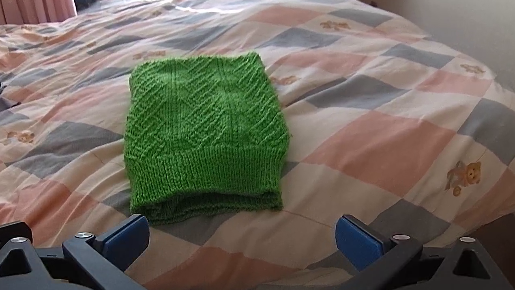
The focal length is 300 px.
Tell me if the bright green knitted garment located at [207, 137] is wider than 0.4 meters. no
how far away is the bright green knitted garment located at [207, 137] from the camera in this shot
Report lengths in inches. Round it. I'd say 12 inches.
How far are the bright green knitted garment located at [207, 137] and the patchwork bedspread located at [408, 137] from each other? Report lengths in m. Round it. They're about 0.25 meters apart.
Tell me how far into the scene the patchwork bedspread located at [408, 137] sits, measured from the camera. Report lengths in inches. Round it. 14 inches or so.
